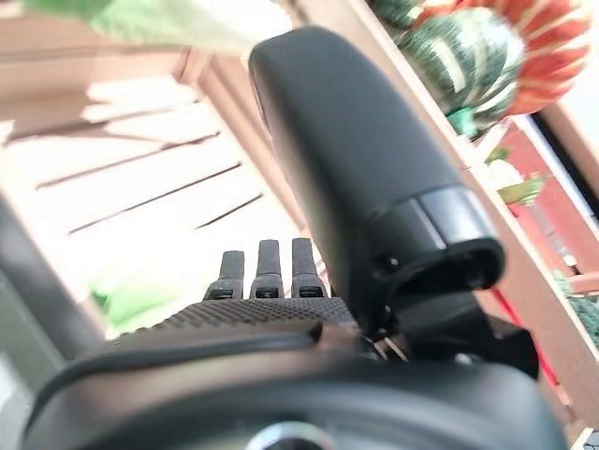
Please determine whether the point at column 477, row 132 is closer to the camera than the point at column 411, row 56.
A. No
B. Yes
A
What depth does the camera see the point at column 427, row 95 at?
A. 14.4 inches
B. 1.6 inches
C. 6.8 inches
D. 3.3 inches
A
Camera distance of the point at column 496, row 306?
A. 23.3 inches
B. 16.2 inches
B
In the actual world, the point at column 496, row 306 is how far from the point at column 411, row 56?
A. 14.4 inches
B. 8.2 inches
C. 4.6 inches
A
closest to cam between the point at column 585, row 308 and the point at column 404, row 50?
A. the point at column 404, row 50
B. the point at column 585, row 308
A
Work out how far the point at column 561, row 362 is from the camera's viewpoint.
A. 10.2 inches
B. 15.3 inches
B
